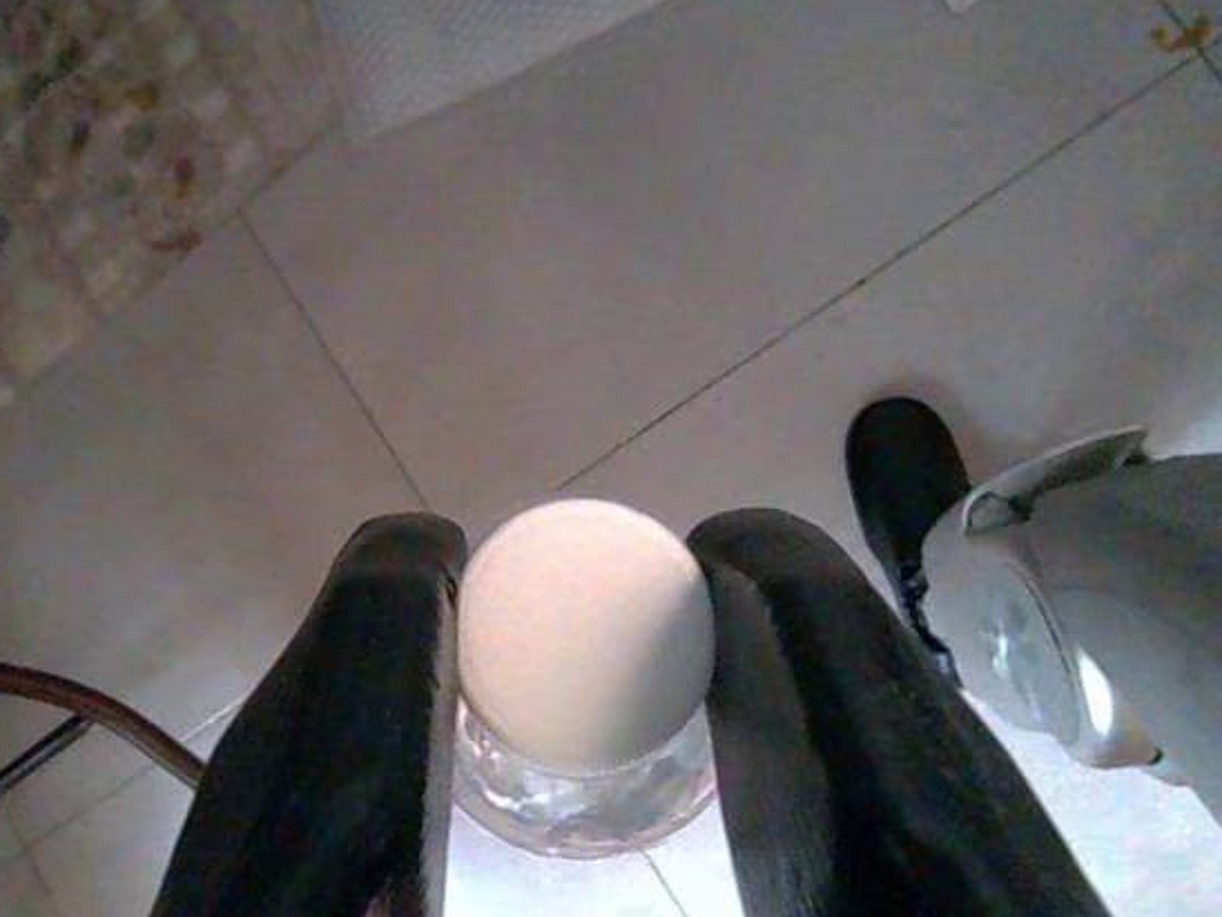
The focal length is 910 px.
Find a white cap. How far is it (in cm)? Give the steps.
Location: (585, 603)
Edges: (586, 500), (586, 770)
Apparent span = 770 - 500 = 270 px
True span ≈ 2.6 cm
Distance from the camera = focal length · true span / apparent span = 910 · 2.6 / 270 = 8.8 cm
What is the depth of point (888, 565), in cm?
58.7
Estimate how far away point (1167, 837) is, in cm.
57.0
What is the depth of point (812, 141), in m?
0.595
